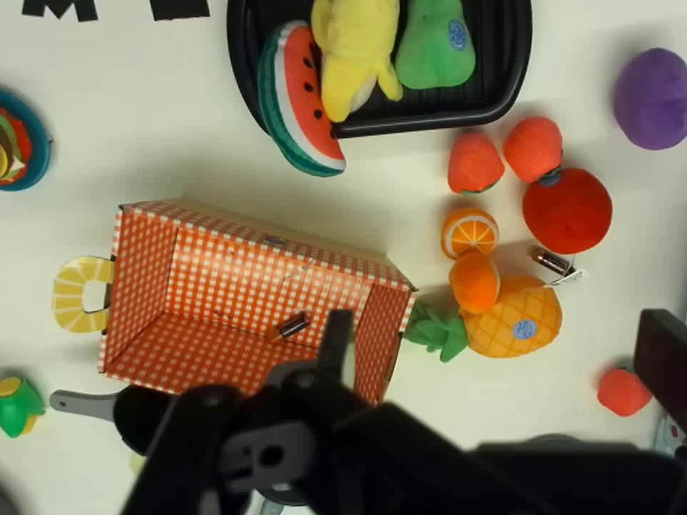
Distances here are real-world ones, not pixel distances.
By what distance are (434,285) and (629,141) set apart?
24.1 centimetres

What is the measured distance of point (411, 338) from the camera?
0.558 metres

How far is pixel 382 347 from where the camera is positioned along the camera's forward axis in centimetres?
50.8

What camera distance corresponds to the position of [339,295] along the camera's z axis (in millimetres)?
574

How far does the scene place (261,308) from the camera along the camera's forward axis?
589 mm

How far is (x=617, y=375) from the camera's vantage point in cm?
57.6

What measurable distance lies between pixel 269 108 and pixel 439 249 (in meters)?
0.224

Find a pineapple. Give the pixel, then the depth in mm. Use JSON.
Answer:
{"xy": [514, 322], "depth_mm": 489}

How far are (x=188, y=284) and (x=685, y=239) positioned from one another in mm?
531

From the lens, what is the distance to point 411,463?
0.272 feet

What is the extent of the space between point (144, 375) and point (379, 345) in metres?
0.230

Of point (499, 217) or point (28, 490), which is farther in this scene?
point (28, 490)

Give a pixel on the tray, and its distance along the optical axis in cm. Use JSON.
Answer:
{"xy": [425, 122], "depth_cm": 47.1}

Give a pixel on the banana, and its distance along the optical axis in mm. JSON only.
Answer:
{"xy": [361, 43], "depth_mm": 417}

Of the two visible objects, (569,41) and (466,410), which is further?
(466,410)

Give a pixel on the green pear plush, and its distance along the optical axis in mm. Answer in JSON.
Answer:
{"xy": [436, 47], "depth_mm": 409}

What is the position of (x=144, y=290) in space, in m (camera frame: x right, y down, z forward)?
(-0.194, 0.032, 0.538)

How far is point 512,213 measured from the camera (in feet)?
1.713

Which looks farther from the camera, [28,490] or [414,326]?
[28,490]

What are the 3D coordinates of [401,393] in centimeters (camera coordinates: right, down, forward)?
(7.0, 16.4, 63.0)

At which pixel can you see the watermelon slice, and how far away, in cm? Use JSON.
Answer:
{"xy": [298, 101], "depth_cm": 43.4}

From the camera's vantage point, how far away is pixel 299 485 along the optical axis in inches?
4.55
